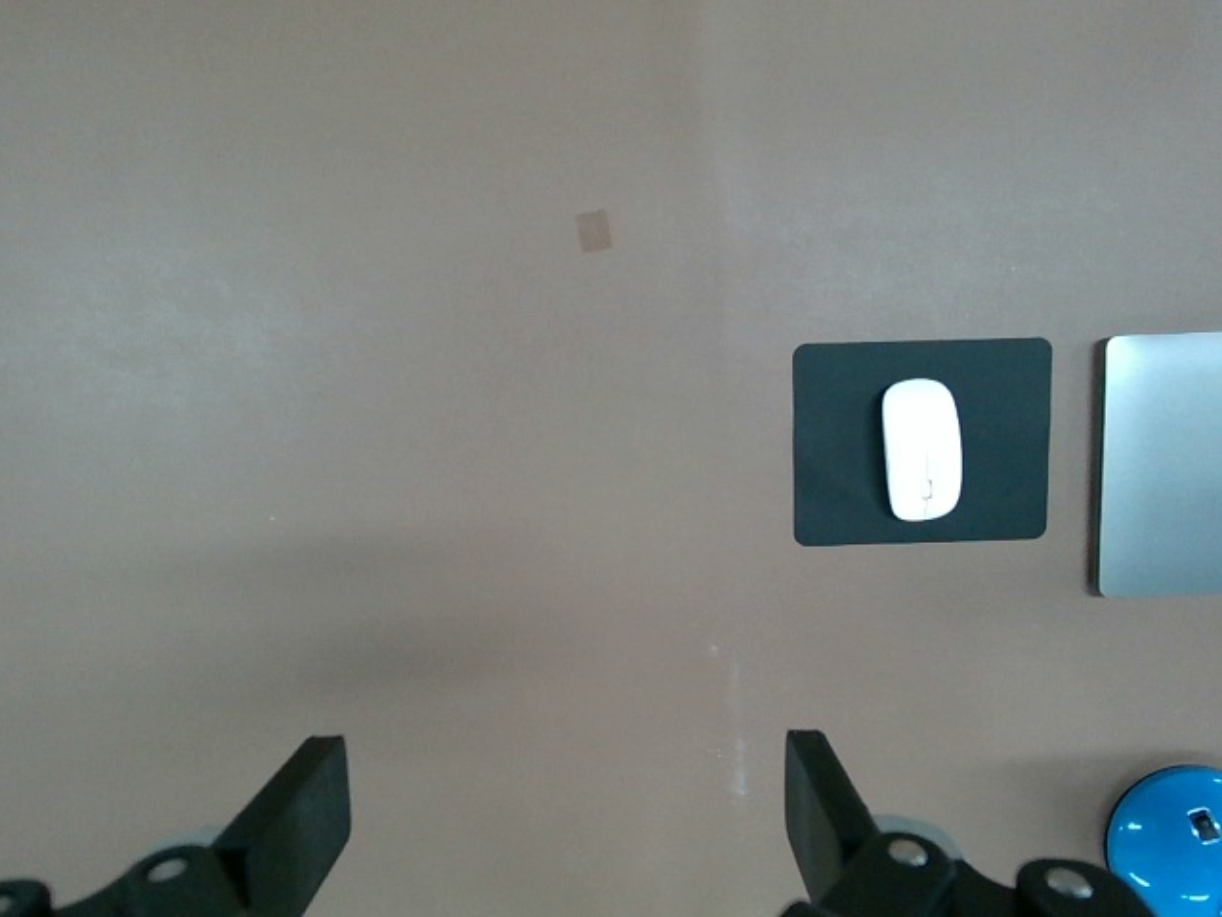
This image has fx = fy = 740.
the mouse width across = 2.3 in
depth at the mouse = 22.3 in
